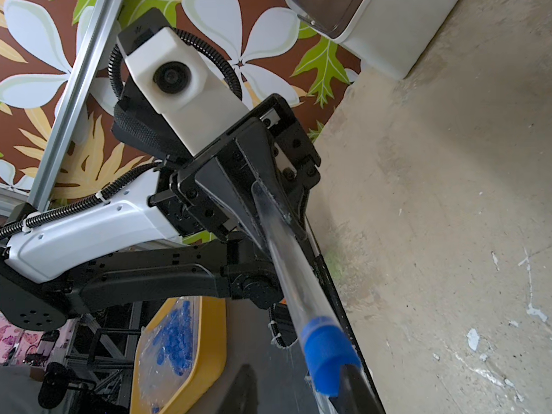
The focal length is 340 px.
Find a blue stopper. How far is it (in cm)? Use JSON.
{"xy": [327, 349], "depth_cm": 10.0}
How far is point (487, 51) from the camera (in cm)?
40.8
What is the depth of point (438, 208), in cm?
39.1
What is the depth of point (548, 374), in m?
0.261
